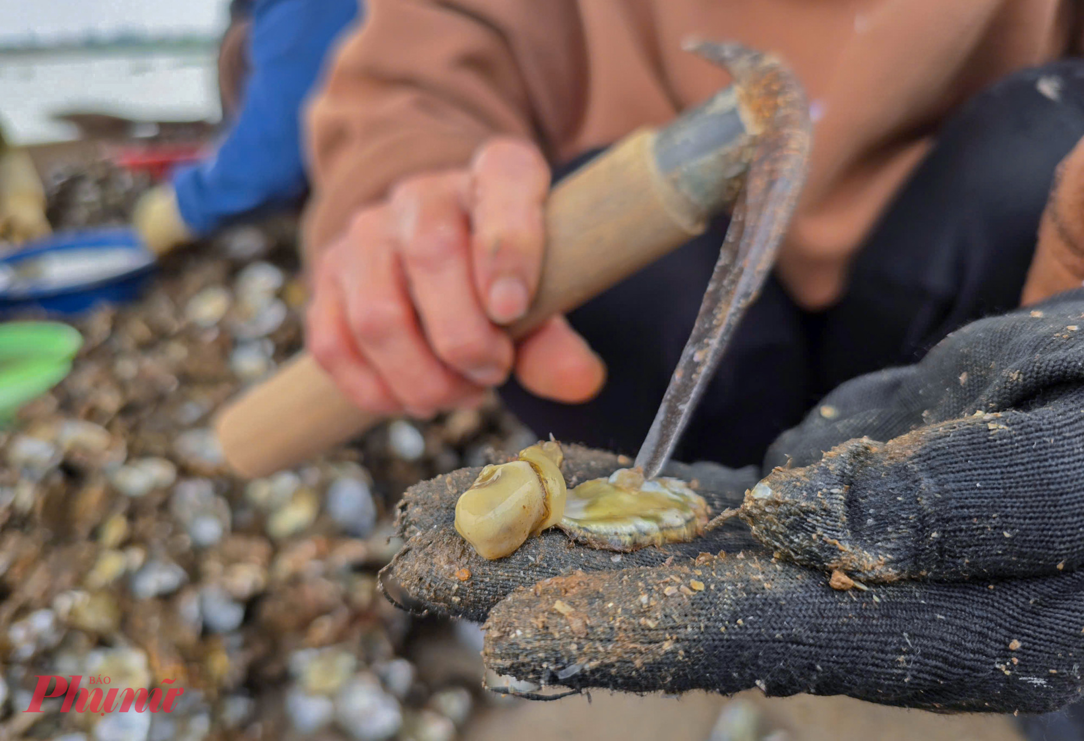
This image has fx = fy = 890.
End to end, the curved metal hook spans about 11cm.
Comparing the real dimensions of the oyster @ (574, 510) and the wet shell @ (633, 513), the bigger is the oyster.
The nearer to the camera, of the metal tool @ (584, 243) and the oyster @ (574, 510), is the oyster.
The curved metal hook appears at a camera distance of 23cm.
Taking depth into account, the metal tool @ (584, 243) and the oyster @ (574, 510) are 9cm apart.
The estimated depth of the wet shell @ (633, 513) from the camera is 21cm.
